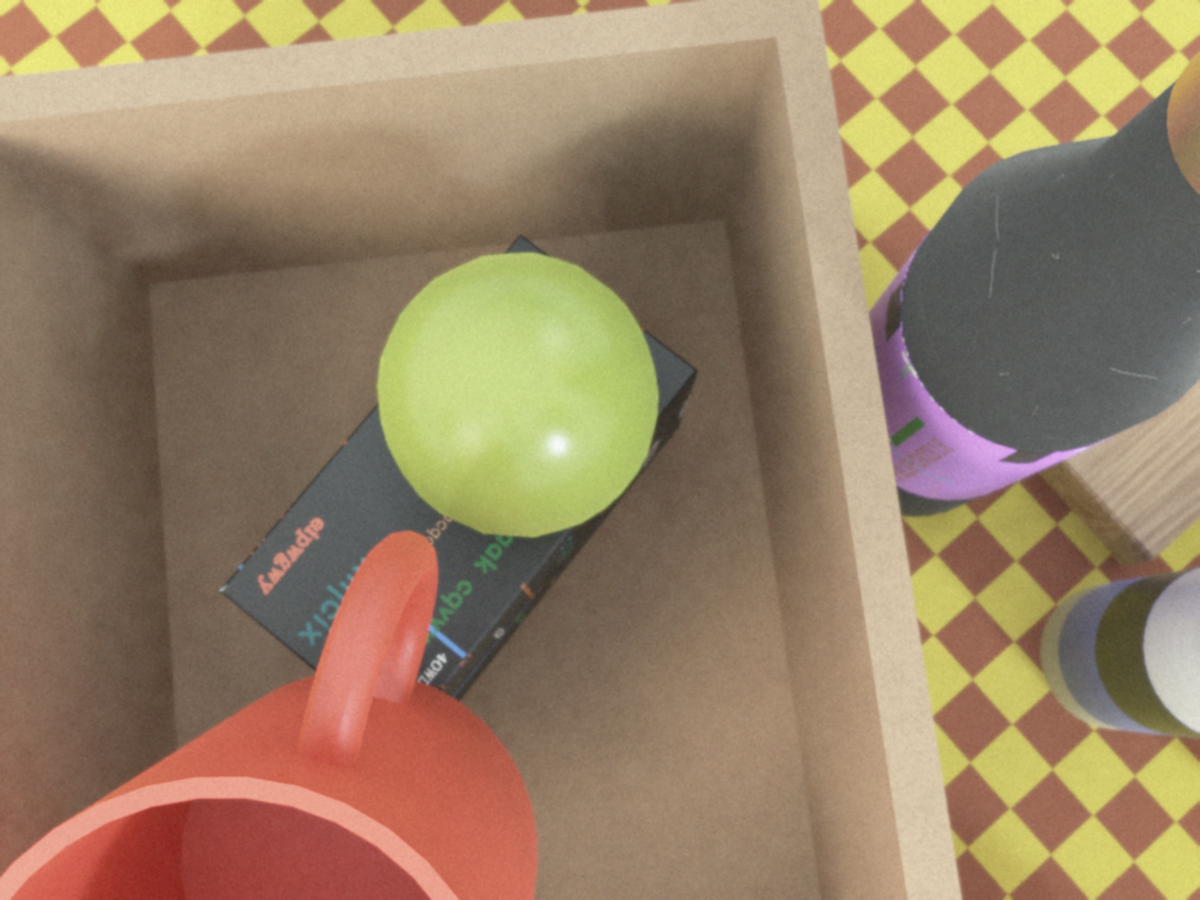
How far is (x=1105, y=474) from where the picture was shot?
0.370m

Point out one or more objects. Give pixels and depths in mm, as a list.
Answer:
- mug (382, 792): 204 mm

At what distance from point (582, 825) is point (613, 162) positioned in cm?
18.7

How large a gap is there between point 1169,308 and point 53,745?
9.73 inches

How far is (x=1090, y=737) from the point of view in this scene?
379mm

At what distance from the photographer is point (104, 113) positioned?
0.285m

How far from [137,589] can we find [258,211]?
0.109 meters

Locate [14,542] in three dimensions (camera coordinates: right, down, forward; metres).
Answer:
(-0.128, 0.020, 0.283)

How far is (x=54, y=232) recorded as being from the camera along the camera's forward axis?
0.327m

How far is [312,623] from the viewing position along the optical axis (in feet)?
1.007

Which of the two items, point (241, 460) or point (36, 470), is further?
point (241, 460)

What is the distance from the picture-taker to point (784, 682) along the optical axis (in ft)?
1.243

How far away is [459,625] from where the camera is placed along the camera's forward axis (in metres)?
0.307

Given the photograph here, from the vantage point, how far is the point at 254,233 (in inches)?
14.46

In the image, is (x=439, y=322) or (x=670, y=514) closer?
(x=439, y=322)

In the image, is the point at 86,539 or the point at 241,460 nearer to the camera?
the point at 86,539

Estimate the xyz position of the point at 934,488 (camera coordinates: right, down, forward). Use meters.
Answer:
(0.087, 0.010, 0.338)

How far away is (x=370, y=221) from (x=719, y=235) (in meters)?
0.108
